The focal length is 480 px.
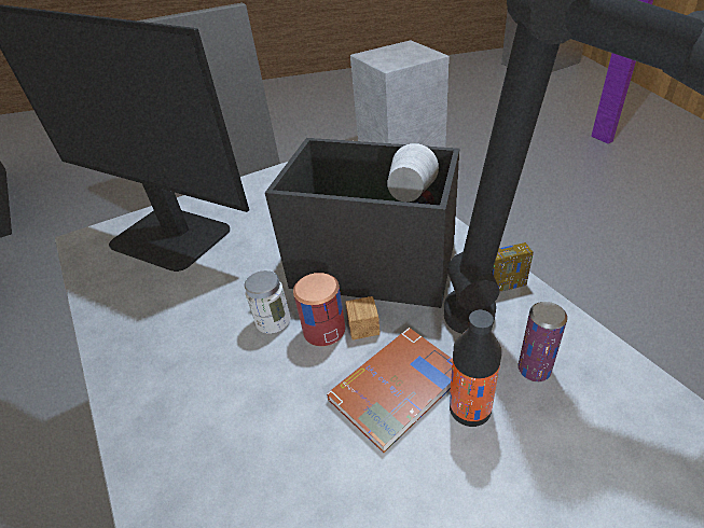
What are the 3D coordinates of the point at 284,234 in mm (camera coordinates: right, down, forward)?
(-118, -52, 858)

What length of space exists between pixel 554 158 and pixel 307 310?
2.327m

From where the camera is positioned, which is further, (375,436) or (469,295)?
(469,295)

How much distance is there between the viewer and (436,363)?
756 mm

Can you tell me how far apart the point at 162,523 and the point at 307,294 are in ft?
1.169

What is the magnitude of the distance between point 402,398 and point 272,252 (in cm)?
46.5

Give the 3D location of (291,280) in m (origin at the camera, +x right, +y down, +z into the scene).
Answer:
(-0.114, 0.032, 0.933)

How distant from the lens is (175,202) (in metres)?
1.059

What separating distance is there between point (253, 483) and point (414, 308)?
38.9cm

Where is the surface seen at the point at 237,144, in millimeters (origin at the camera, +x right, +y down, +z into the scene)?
(-465, -489, 2022)

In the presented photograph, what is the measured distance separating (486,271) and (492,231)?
0.080m

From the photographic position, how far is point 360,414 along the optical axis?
704 millimetres

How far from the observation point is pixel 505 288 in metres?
0.882

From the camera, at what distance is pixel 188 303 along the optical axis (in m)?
0.947

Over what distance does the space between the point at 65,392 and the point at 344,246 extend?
4.597 ft

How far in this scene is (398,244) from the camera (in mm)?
799

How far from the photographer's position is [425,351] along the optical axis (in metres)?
0.776

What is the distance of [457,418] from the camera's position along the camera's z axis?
69.2cm

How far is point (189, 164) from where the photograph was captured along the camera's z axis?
0.905 m
